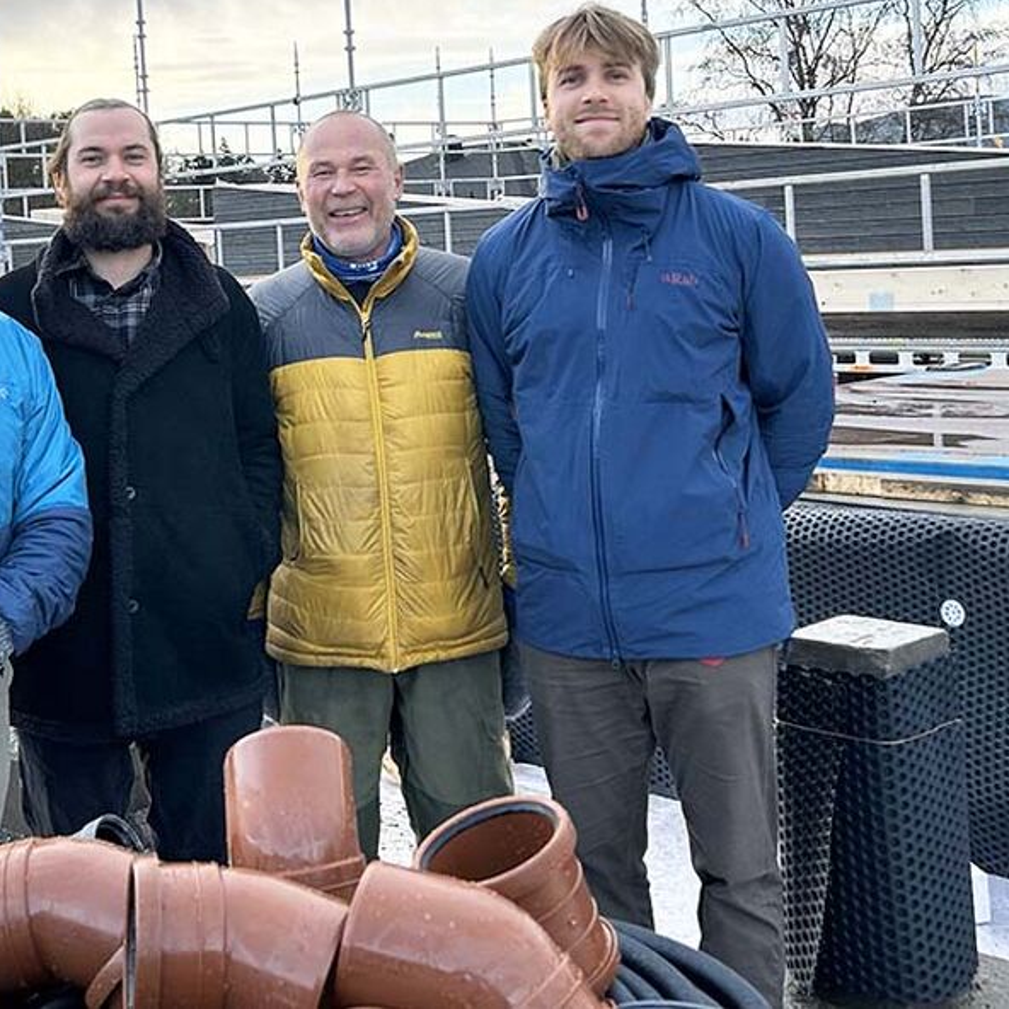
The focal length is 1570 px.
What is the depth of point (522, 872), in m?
2.078
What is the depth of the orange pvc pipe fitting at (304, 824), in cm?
214.5
